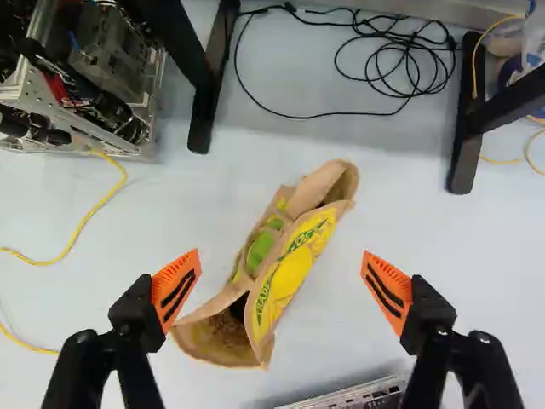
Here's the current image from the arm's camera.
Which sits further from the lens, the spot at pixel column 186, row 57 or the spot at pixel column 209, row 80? the spot at pixel column 209, row 80
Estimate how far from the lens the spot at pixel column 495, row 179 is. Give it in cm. 66.7 centimeters
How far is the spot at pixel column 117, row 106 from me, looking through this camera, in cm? 52.7 centimeters
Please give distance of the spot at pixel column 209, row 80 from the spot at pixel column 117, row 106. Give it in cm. 27.5 centimeters
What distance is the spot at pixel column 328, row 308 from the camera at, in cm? 66.4 centimeters
